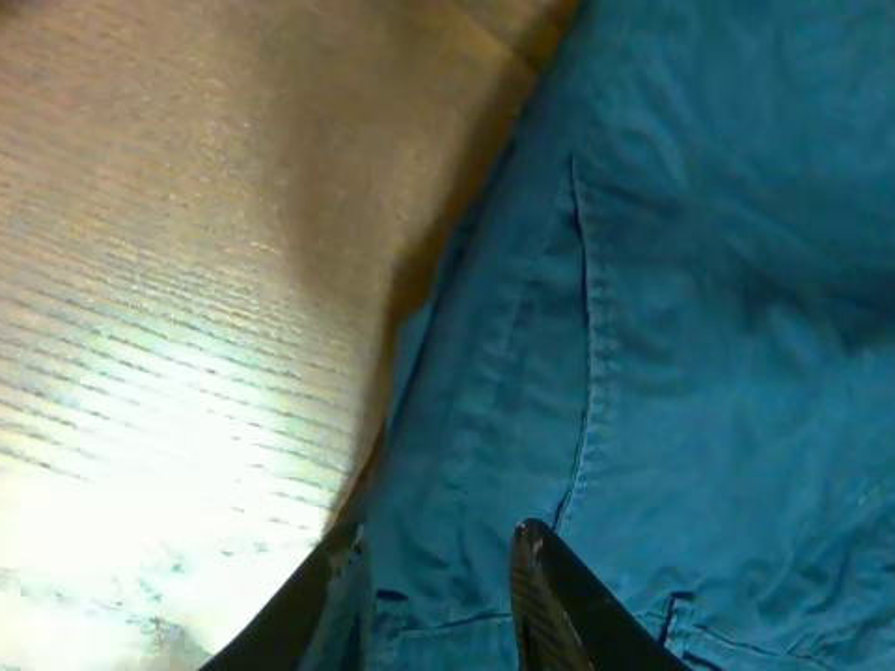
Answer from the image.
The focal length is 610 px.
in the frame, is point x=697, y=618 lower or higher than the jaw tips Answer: In the frame, point x=697, y=618 appears lower than the jaw tips.
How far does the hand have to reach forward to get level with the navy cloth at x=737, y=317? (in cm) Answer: It's 14.8cm.
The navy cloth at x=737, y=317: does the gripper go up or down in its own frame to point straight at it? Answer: The gripper should go down.
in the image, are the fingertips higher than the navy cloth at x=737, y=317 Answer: No.
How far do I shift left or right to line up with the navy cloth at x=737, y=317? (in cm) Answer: Something like 11.7cm to the right.
